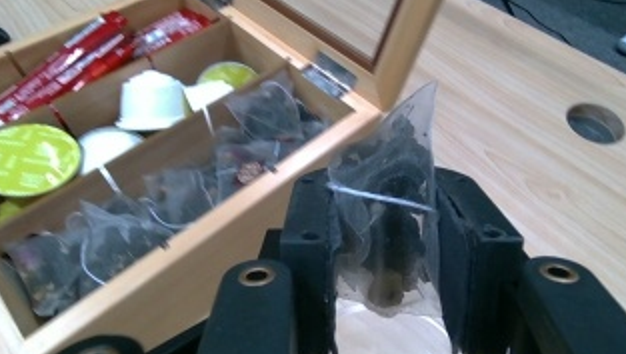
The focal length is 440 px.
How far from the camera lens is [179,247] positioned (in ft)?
0.725

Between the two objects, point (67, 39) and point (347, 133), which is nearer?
point (347, 133)

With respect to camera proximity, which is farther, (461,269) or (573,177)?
(573,177)

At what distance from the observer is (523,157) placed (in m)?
0.343

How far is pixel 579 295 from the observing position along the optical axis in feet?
0.205

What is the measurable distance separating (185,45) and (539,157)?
0.290 meters

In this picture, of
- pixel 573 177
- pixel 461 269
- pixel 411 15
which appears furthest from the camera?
pixel 573 177

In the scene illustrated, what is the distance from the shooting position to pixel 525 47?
0.427 metres

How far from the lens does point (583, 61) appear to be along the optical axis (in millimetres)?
414

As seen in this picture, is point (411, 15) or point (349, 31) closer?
point (411, 15)

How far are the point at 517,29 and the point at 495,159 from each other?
0.622 ft

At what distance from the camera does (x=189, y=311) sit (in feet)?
0.843

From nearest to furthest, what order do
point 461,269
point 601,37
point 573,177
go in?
1. point 461,269
2. point 573,177
3. point 601,37

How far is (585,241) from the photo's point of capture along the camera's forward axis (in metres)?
0.296

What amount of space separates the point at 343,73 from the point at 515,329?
0.777 feet

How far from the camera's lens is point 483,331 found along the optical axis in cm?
7.8

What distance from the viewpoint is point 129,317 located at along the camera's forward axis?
8.63 inches

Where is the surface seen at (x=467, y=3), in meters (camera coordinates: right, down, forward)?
(0.174, -0.196, 0.475)

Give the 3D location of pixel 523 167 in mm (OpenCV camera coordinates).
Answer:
(169, -8, 338)

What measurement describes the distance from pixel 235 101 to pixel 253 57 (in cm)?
7.0

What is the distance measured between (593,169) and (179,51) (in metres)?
0.334

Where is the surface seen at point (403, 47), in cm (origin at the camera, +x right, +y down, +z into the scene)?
(5.4, -7.8, 25.6)

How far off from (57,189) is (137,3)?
0.569 feet
